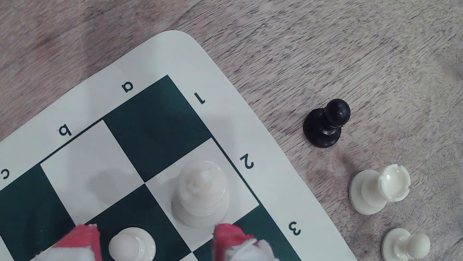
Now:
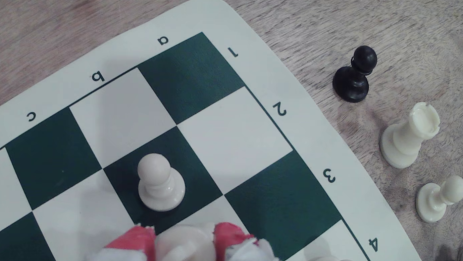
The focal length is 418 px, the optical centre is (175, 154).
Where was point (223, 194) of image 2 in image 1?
[192, 252]
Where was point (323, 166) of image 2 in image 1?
[289, 220]
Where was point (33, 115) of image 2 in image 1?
[7, 172]
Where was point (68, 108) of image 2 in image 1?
[39, 165]
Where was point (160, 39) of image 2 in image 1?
[124, 85]
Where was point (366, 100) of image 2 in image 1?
[337, 143]
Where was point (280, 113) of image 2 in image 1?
[248, 165]
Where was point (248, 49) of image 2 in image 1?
[215, 94]
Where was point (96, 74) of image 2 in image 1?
[63, 128]
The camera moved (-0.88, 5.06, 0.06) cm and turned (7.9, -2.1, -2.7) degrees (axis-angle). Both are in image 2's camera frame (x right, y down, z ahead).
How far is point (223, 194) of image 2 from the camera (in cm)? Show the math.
Same point in image 1: (192, 252)
Lens distortion: small
Without the rotation = (192, 252) rotated by (-7.9, 2.1, 2.7) degrees = (202, 317)
Parallax in y = 317 - 194 = 123 px
Pixels from centre = 317 - 154 = 163 px
Depth = (focal length × move down - pixels from centre × move ahead) / parallax = (418 × 5.06 - 163 × 0.06) / 123 = (2115.08 - 9.78) / 123 = 2105.3 / 123 = 17.1 cm
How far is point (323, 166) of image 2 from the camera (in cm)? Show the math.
Same point in image 1: (289, 220)
Lens distortion: too large to triangulate
Depth ≈ 17.1 cm
